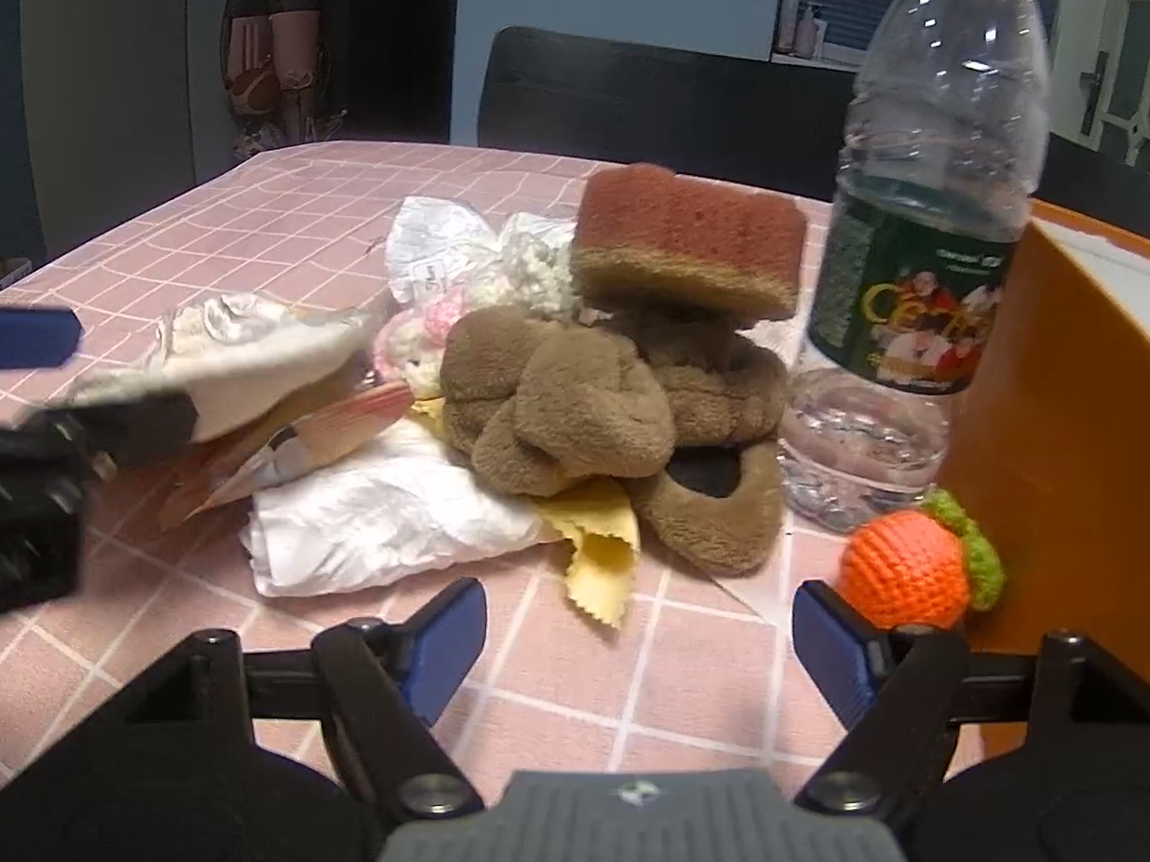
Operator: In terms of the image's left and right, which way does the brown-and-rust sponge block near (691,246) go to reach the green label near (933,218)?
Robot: right
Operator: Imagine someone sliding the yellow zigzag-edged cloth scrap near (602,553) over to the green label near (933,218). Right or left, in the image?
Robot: right
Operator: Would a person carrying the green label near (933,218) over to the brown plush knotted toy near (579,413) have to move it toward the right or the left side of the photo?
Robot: left
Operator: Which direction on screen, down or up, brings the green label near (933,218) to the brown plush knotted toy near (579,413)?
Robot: down
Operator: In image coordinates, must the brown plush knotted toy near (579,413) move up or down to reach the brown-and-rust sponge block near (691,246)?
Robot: up
